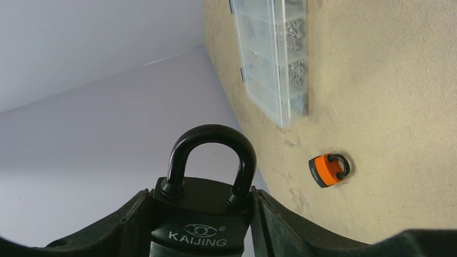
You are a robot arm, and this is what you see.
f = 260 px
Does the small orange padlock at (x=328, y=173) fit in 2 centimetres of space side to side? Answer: No.
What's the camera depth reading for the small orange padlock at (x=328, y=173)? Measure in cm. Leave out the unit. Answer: 35.4
